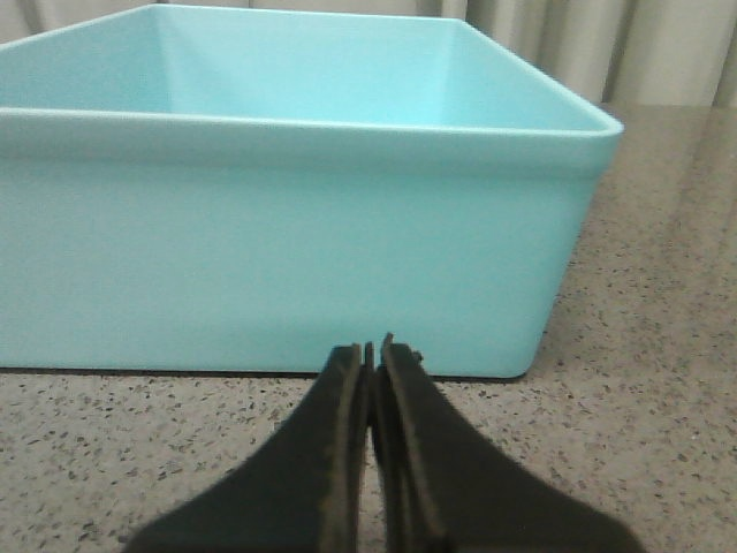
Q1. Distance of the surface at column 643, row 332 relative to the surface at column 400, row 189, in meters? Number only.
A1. 0.15

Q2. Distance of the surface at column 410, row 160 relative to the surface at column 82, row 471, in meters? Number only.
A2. 0.14

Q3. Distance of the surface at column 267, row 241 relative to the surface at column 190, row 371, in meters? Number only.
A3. 0.07

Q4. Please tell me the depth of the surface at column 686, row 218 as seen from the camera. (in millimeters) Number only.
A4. 377

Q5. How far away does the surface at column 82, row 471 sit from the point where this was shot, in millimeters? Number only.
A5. 179

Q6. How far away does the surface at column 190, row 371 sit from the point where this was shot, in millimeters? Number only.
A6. 220

